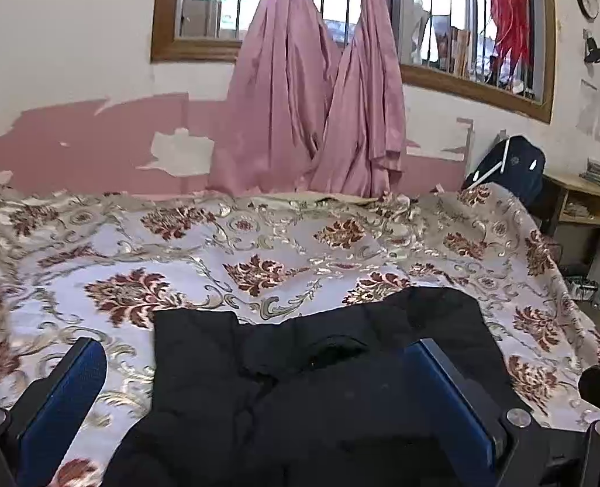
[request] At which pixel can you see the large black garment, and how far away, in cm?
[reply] (320, 406), 33.5cm
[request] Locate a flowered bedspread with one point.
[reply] (202, 254)
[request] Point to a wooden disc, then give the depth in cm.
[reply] Not found.
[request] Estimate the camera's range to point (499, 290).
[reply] 85.3cm.
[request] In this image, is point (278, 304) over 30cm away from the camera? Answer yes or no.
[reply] Yes.
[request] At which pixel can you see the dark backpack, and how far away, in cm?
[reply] (511, 168), 120.8cm
